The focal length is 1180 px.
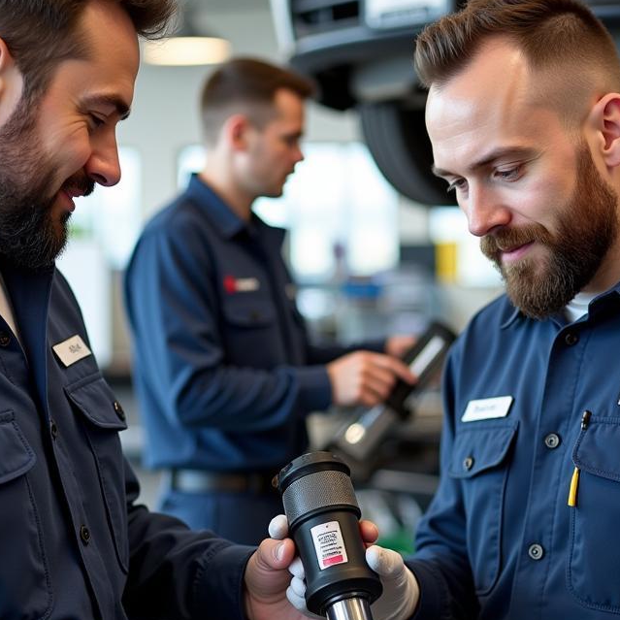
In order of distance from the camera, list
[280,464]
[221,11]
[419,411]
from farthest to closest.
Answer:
[221,11] > [419,411] > [280,464]

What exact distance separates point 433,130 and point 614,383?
1.33 ft

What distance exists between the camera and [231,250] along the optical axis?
3.19 metres

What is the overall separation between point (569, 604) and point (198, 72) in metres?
11.2

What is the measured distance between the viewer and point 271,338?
10.5ft

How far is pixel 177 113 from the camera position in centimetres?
1211

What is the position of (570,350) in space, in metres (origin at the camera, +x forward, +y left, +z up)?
(1.57, -0.34, -0.05)

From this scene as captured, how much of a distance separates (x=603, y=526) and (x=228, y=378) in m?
1.60

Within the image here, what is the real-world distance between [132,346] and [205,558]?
1662 millimetres

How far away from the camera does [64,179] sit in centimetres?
139

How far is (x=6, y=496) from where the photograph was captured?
1.28 metres

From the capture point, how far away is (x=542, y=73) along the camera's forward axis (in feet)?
5.02

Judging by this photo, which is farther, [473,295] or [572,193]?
[473,295]

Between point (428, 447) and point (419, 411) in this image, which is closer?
point (428, 447)

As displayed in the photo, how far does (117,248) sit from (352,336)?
15.9 ft

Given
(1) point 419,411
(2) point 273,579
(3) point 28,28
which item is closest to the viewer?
(3) point 28,28

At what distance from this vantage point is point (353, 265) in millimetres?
12024

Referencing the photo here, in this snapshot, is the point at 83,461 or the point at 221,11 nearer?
the point at 83,461

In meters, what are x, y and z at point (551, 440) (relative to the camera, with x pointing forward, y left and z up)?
(1.54, -0.31, -0.17)

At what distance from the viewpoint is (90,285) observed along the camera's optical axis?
8114 mm

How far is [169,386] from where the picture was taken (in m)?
2.96

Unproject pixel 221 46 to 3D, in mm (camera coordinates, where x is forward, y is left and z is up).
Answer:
(8053, 593, 1764)

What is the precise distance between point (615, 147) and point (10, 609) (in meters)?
0.94
